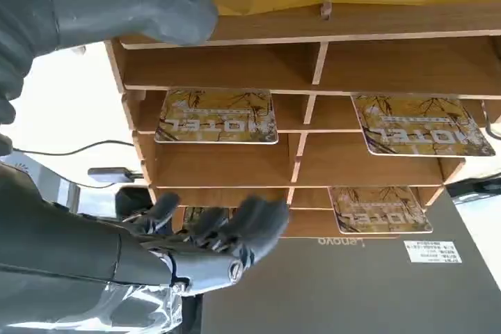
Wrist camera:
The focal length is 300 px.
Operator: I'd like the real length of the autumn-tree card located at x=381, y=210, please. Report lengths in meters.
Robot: About 0.055 meters.
